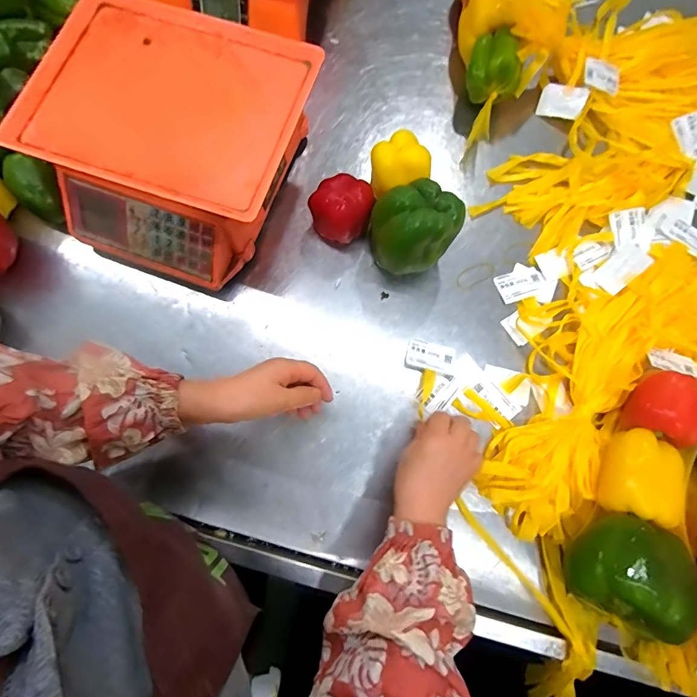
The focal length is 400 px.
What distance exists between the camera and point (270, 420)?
0.498m

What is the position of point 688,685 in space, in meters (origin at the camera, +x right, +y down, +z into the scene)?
(0.348, 0.344, 0.408)

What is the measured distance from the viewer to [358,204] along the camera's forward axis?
486 millimetres

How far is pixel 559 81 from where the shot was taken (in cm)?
59.0

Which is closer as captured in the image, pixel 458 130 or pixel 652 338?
pixel 652 338

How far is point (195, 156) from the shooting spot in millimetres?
453

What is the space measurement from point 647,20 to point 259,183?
2.074 feet

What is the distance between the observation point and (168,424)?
0.355 meters

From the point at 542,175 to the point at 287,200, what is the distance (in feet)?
1.178

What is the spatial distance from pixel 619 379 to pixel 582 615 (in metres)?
0.263

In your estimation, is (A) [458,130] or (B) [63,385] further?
(A) [458,130]

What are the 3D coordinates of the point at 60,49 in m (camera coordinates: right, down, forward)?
(-0.326, -0.338, 0.452)

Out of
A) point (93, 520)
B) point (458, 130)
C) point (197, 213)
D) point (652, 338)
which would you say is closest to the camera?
point (93, 520)

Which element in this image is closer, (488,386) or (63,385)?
(63,385)

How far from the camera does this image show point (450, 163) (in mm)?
575

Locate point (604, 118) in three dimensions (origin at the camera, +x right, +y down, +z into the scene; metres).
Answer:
(0.371, -0.333, 0.578)

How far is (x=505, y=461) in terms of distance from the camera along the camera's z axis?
47.0 centimetres

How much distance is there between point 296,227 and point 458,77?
33.8 centimetres

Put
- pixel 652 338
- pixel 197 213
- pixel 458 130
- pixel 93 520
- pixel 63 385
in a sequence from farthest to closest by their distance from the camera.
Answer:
pixel 458 130 → pixel 652 338 → pixel 197 213 → pixel 63 385 → pixel 93 520

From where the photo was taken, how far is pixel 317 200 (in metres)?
0.493

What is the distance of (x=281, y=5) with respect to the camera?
528 mm

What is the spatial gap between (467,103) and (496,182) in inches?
5.26

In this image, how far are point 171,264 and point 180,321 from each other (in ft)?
0.238
